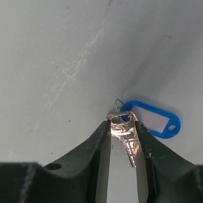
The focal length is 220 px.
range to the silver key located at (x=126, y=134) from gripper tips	3 centimetres
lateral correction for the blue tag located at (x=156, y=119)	Right: 3 centimetres
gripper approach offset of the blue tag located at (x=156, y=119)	2 centimetres
